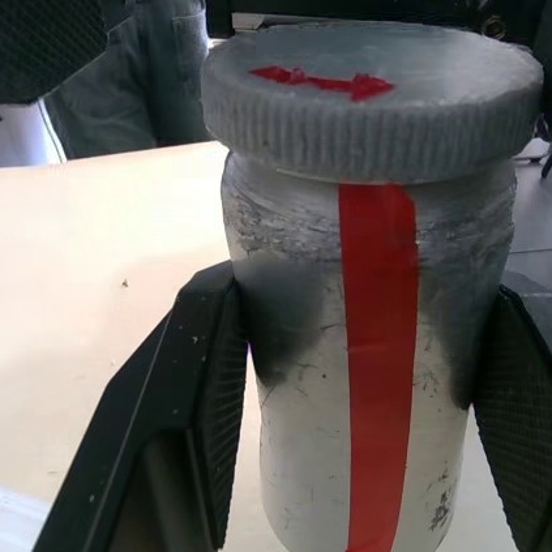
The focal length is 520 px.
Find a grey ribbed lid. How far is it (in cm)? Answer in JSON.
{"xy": [458, 110], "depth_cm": 5.7}
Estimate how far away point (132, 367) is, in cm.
6.7
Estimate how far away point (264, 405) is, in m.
0.093
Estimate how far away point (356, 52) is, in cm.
7.2
